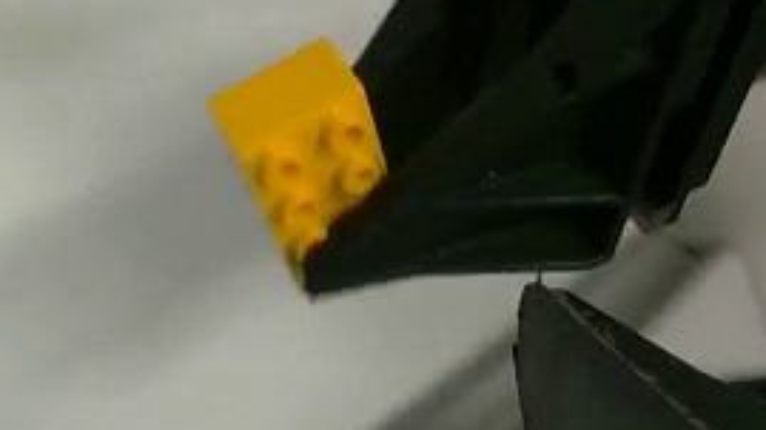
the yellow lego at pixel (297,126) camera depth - 25 centimetres.
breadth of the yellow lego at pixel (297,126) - 3 centimetres.
